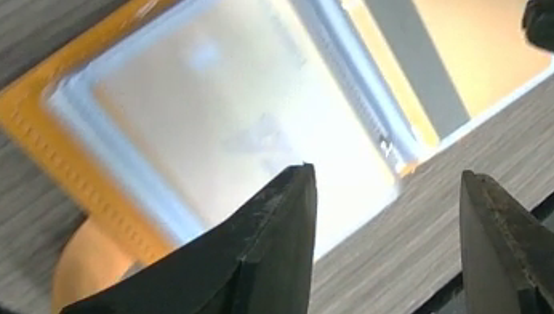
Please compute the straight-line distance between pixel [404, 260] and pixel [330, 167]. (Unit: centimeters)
6.4
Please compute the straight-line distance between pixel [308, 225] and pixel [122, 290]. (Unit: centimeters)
5.2
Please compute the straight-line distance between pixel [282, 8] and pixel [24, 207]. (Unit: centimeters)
8.4
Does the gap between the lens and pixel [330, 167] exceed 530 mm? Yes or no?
No
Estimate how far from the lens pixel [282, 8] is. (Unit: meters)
0.187
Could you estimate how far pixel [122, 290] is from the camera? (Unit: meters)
0.088
